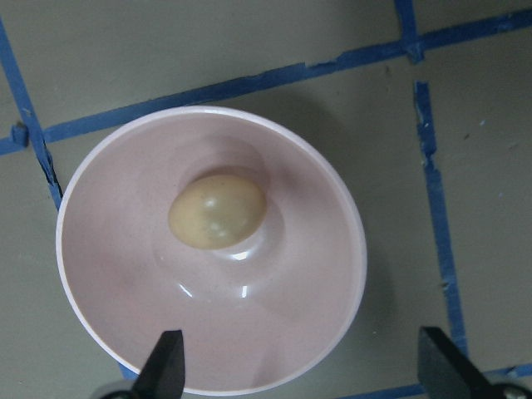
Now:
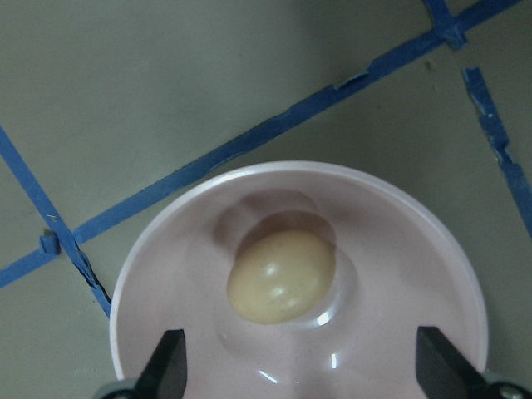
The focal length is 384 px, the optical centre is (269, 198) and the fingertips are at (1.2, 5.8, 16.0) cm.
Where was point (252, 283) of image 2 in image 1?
[190, 210]
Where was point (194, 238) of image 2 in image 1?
[150, 161]
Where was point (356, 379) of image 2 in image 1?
[260, 310]
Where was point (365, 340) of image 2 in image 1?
[275, 280]
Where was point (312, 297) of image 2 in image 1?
[238, 234]
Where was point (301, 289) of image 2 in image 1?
[231, 225]
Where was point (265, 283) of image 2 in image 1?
[201, 213]
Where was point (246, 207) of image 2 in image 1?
[202, 145]
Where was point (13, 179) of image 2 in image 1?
out of view
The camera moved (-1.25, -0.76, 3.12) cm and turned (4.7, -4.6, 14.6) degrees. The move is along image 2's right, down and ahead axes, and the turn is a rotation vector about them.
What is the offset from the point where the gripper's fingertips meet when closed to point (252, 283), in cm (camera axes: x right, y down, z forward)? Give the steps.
Match in image 1: (190, 210)
Lens distortion: small
Corrected for the turn = (190, 210) rotated by (-4.7, 4.6, -14.6) degrees = (230, 257)
Shift in y = 257 - 283 = -26 px
Pixels from centre = 257 - 198 = 59 px
Depth = (focal length * move down - pixels from centre * move ahead) / shift = (384 * (-0.76) - 59 * 3.12) / (-26) = (-291.84 - 184.08) / (-26) = -475.92 / (-26) = 18.3 cm
Right of the camera = (x - centre x) * depth / focal length = (252 - 269) * 18.3 / 384 = -0.8 cm
Down from the camera = (y - centre y) * depth / focal length = (283 - 198) * 18.3 / 384 = 4.1 cm
From the fingertips = (right, down, depth) - fingertips = (-0.8, 4.1, 18.3) - (1.2, 5.8, 16.0) = (-2.0, -1.7, 2.3) cm
Would the fingertips close on that exact spot? no
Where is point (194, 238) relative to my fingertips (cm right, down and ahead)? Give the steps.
Match in image 1: (150, 161)
Lens distortion: small
Corrected for the turn = (150, 161) rotated by (-4.7, 4.6, -14.6) degrees = (182, 219)
Shift in y = 219 - 238 = -19 px
Pixels from centre = 219 - 198 = 21 px
Depth = (focal length * move down - pixels from centre * move ahead) / shift = (384 * (-0.76) - 21 * 3.12) / (-19) = (-291.84 - 65.52) / (-19) = -357.36 / (-19) = 18.8 cm
Right of the camera = (x - centre x) * depth / focal length = (194 - 269) * 18.8 / 384 = -3.7 cm
Down from the camera = (y - centre y) * depth / focal length = (238 - 198) * 18.8 / 384 = 2.0 cm
From the fingertips = (right, down, depth) - fingertips = (-3.7, 2.0, 18.8) - (1.2, 5.8, 16.0) = (-4.9, -3.8, 2.8) cm
Would the fingertips close on that exact spot? no
